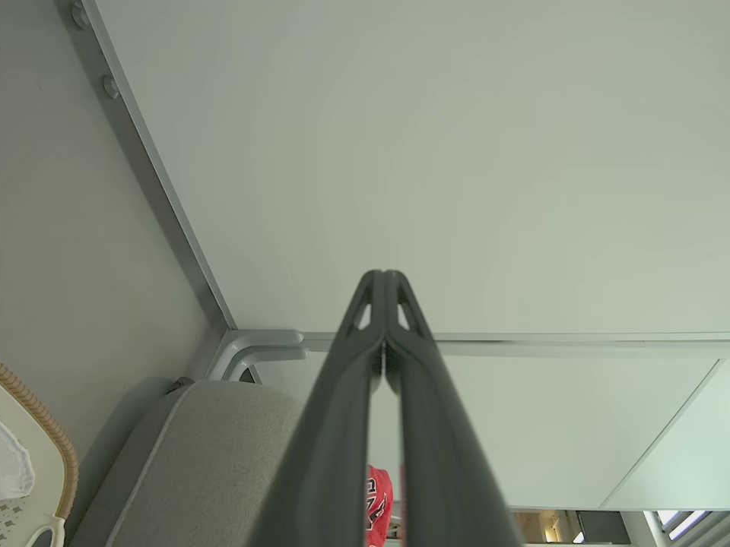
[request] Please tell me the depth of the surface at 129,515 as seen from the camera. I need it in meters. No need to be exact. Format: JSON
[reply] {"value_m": 0.55}
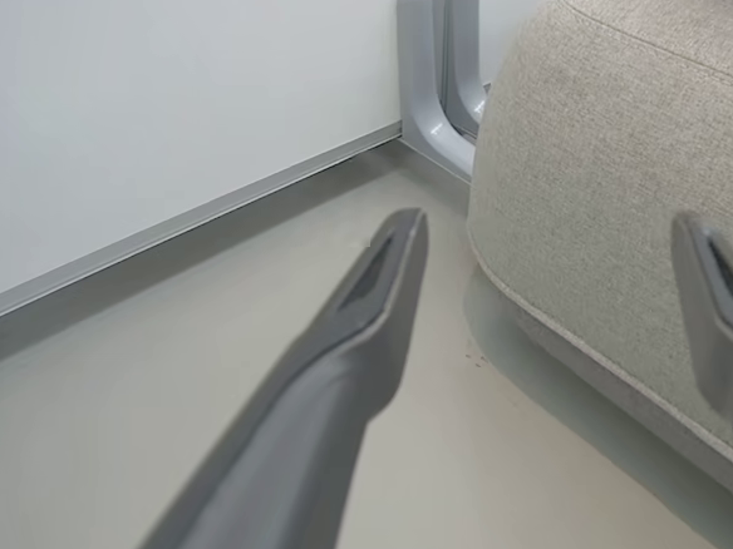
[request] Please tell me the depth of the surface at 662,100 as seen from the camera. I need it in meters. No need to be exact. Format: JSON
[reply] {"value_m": 0.30}
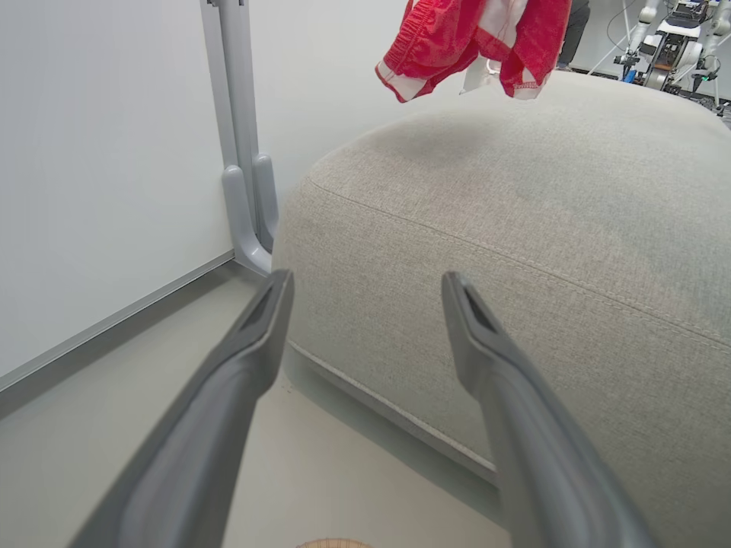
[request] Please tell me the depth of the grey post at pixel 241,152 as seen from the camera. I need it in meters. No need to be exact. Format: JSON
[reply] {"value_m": 0.65}
